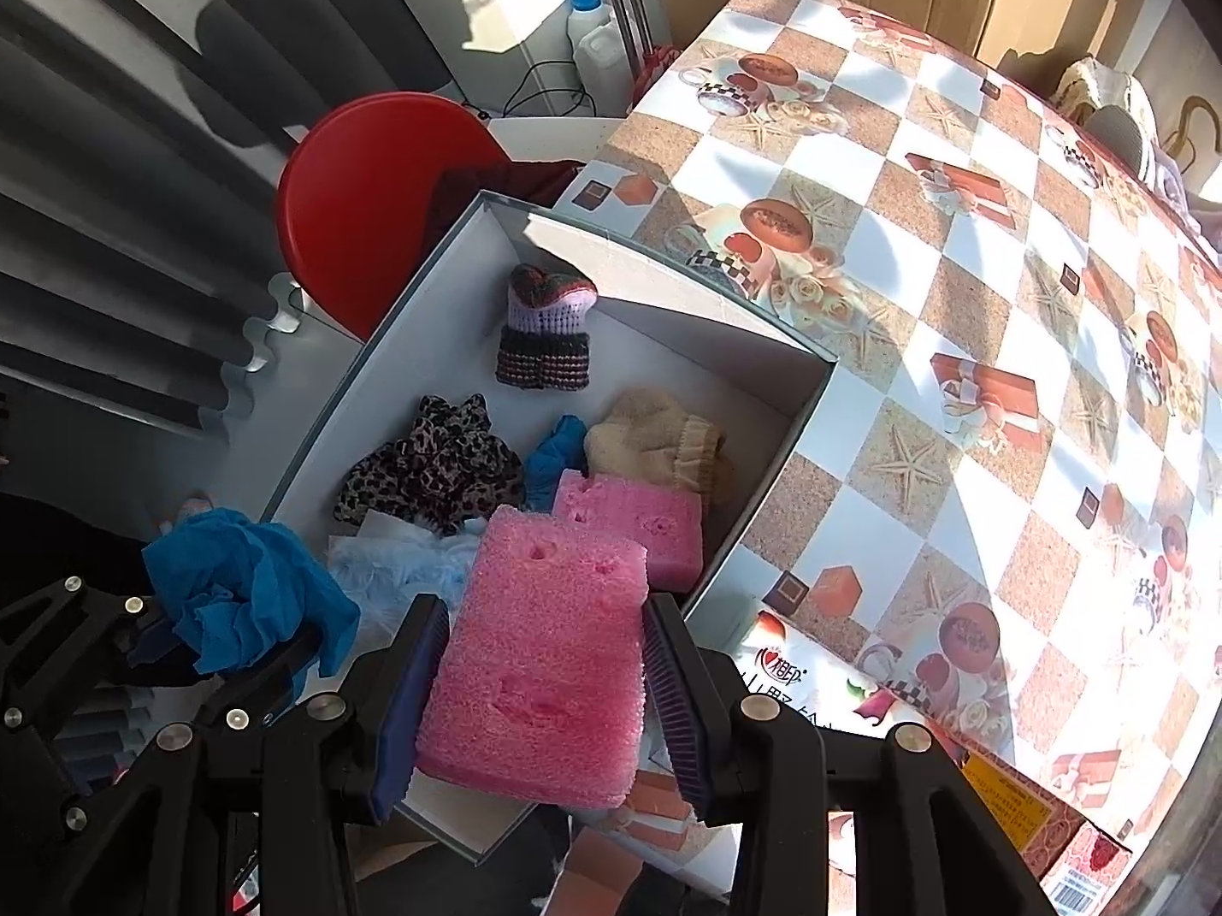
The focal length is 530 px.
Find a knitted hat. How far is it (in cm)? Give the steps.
Position in the image: (545, 343)
Edges: (506, 323), (588, 335)
Apparent span = √((588 − 506)² + (335 − 323)²) = 83 px
True span ≈ 4.7 cm
Distance from the camera = focal length × true span ÷ apparent span = 530 × 4.7 ÷ 83 = 30.0 cm
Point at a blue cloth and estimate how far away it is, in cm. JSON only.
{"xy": [236, 587], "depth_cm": 13.9}
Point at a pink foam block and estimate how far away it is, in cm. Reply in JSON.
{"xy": [535, 702], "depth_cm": 9.1}
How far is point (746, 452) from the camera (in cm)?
29.1
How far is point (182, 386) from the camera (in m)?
0.95
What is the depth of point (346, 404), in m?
0.27
